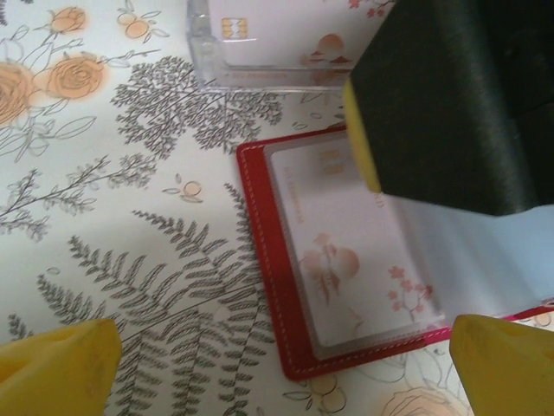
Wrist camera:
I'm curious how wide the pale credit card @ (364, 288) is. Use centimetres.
Something like 5.1 cm.
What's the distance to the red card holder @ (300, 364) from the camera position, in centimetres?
Somewhere near 13.4 cm.
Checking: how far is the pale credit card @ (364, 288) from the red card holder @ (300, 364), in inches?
Looks like 1.6 in.
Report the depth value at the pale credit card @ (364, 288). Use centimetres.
14.4 cm or so.
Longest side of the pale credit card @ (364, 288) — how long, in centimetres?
9.1 cm.
